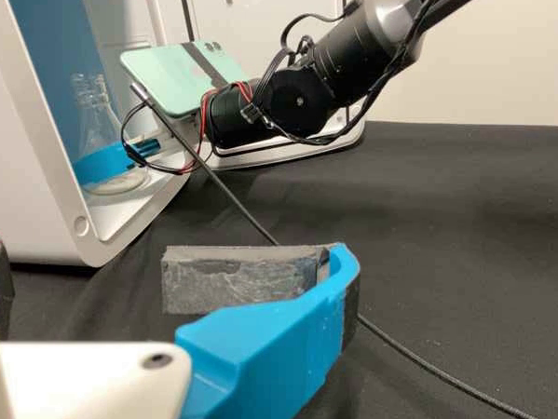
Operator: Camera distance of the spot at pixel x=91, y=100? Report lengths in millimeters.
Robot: roughly 483 mm
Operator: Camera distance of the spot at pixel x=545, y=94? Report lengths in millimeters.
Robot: roughly 605 mm
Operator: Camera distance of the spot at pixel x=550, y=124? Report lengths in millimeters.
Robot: roughly 621 mm
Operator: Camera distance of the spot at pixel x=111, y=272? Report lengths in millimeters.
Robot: roughly 418 mm
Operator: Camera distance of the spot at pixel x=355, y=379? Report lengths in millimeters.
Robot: roughly 279 mm
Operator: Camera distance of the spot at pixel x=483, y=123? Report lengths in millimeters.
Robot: roughly 658 mm
